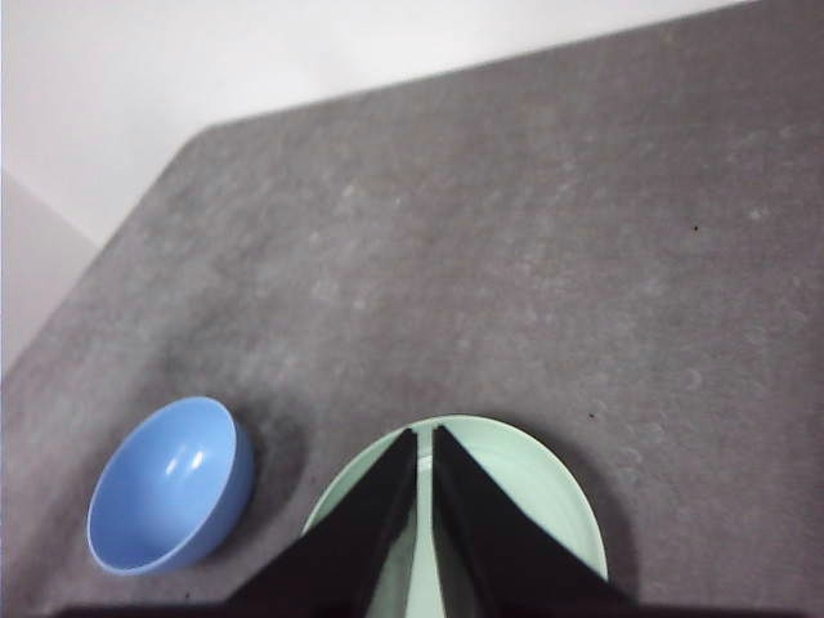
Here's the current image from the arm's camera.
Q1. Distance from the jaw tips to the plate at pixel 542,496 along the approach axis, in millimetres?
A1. 180

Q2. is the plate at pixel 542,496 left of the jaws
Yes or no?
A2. no

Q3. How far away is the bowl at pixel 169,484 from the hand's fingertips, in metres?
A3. 0.438

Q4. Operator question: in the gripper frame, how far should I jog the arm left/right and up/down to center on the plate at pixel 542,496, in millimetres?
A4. right by 72; down by 160

